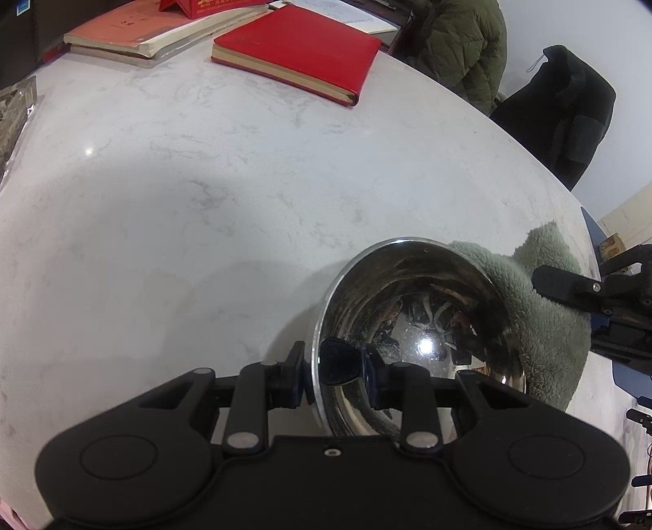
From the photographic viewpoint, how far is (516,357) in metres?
0.15

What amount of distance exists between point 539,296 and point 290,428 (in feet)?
0.50

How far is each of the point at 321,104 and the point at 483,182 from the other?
0.689ft

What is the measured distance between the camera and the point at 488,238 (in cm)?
28.1

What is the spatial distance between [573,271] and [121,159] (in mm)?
314

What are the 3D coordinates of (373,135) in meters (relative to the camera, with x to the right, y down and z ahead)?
(0.041, -0.146, 0.281)

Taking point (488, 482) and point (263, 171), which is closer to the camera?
point (488, 482)

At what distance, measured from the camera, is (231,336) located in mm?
161

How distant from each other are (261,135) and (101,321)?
0.19 metres

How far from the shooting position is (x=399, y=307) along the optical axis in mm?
167

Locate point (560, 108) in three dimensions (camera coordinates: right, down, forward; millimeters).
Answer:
(988, -747, 877)

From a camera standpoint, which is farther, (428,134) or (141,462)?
(428,134)

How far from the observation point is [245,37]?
0.25m

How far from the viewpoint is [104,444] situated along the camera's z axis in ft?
0.16

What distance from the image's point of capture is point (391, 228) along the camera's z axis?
23.5 centimetres

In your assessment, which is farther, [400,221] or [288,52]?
[288,52]

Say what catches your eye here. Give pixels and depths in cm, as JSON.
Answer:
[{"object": "marble table", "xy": [203, 203], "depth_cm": 18.6}, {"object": "bowl", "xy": [419, 326], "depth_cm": 17.0}, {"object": "red book", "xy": [297, 53], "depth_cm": 27.2}, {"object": "pale green fleecy cloth", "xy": [542, 321], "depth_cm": 13.7}]

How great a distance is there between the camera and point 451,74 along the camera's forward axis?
0.77 m
